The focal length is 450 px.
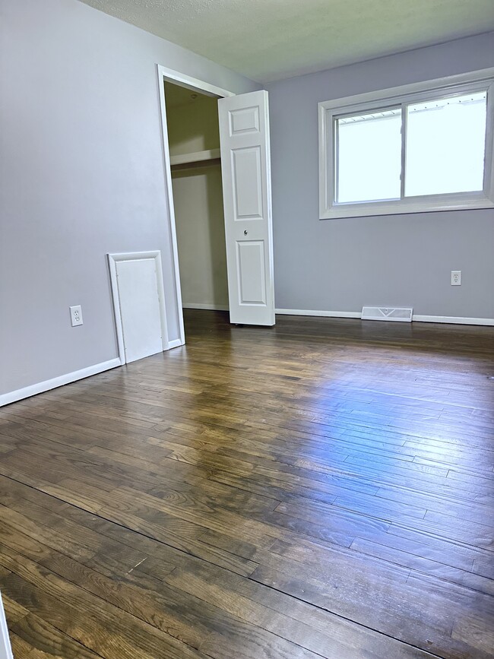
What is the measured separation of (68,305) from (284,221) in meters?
2.54

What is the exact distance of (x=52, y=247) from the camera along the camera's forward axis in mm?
2572

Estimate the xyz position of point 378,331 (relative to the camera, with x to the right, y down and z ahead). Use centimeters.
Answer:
(108, 2, 370)

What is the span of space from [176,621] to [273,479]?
616mm

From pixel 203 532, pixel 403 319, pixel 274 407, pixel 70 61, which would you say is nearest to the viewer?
pixel 203 532

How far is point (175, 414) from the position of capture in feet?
7.12

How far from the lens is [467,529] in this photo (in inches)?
49.3

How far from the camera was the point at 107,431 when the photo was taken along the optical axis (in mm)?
2035

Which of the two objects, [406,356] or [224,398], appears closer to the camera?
[224,398]

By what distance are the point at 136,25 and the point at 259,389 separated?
253 cm

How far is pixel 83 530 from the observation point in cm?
133

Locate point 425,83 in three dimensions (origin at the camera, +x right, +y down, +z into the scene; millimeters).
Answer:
(1455, -2002, 3658)

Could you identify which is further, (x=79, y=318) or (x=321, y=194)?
(x=321, y=194)

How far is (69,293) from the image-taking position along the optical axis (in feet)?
8.85

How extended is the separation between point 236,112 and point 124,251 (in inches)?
67.3

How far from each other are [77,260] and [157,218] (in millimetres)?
804

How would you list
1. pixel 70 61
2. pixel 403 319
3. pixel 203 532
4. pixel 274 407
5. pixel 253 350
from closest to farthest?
pixel 203 532 < pixel 274 407 < pixel 70 61 < pixel 253 350 < pixel 403 319

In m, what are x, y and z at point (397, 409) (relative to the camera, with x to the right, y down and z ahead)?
(0.70, 0.37, 2.10)

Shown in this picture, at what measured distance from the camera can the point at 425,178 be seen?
3.86 metres

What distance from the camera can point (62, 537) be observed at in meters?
1.31

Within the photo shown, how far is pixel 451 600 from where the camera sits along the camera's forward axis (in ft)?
3.33

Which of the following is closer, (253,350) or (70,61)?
(70,61)

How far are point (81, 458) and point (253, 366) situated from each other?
52.1 inches
